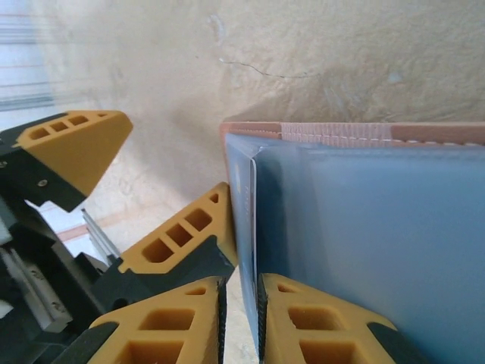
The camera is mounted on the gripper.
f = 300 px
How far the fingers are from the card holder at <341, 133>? 57 mm
